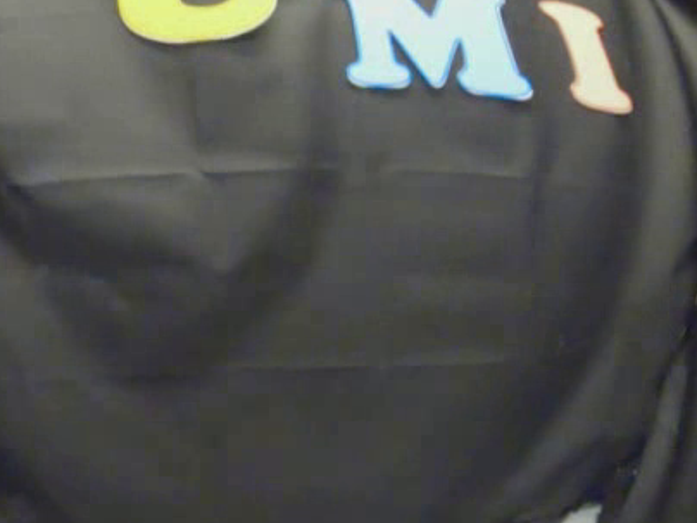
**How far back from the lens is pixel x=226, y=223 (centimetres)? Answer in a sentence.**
In this image, the depth of pixel x=226, y=223 is roughly 90.6 cm.

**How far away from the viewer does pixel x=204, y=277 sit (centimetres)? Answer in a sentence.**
Relative to the camera, pixel x=204, y=277 sits at a depth of 89.5 cm.

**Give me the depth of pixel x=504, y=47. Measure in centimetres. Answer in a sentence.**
From the lens, pixel x=504, y=47 is about 109.0 cm away.

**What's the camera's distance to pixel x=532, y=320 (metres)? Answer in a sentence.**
In this image, the depth of pixel x=532, y=320 is roughly 1.108 m.

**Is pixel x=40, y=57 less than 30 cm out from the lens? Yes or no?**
no

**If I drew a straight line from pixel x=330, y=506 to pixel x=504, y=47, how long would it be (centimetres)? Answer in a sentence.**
Measured in 3D, the distance from pixel x=330, y=506 to pixel x=504, y=47 is 115.3 cm.

